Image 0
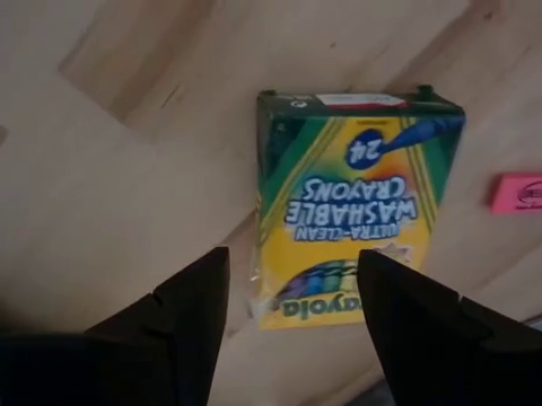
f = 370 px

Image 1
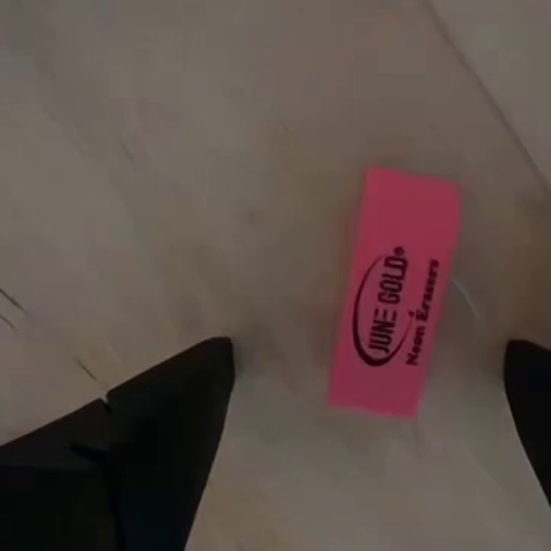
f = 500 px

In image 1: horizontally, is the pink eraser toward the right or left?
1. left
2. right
2

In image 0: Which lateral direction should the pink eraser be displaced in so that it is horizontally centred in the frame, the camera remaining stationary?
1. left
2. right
1

